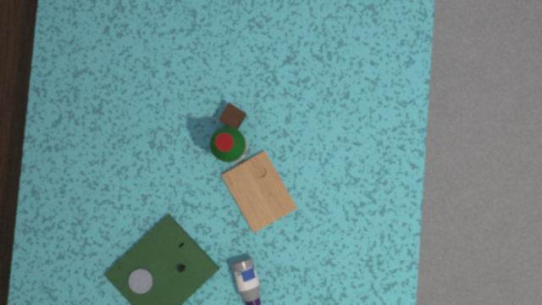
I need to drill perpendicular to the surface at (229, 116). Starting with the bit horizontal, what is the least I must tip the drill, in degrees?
90

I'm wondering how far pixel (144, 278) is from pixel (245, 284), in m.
0.204

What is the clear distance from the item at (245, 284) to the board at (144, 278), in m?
0.028

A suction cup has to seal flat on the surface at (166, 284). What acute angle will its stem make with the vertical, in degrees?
0

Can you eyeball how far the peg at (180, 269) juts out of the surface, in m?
0.013

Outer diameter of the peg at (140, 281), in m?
0.048

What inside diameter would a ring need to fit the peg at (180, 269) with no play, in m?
0.013

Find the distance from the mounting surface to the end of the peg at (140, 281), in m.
0.008

